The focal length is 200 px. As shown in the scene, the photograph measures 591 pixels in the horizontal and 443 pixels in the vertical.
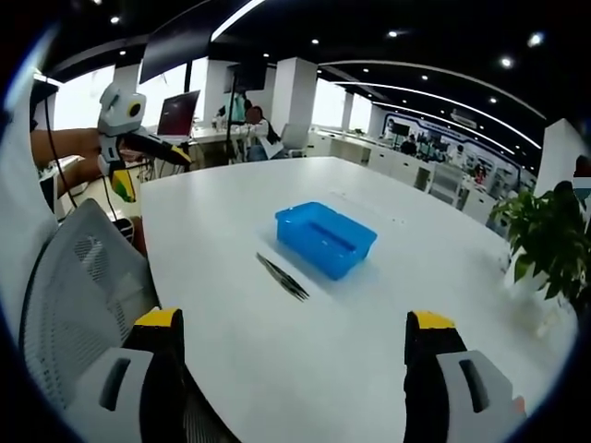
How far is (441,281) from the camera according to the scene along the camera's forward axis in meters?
0.32

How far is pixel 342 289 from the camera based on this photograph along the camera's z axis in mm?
297

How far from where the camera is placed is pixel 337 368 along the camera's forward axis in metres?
0.18

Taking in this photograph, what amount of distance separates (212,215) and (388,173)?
2678 mm

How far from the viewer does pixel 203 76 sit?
2.88 meters

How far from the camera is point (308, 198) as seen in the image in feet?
1.94

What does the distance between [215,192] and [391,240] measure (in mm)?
517

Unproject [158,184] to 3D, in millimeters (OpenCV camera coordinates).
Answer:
(-511, -154, 577)

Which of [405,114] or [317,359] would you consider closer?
[317,359]

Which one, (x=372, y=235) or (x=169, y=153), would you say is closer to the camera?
(x=169, y=153)

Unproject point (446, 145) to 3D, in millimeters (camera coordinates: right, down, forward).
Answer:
(4300, -2318, 4029)

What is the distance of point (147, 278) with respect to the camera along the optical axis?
260 mm

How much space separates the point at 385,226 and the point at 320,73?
5.66 m

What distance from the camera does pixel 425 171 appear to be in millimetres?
2262

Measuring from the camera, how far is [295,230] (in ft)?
1.14

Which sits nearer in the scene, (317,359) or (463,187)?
(317,359)

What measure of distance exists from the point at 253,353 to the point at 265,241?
0.23 metres
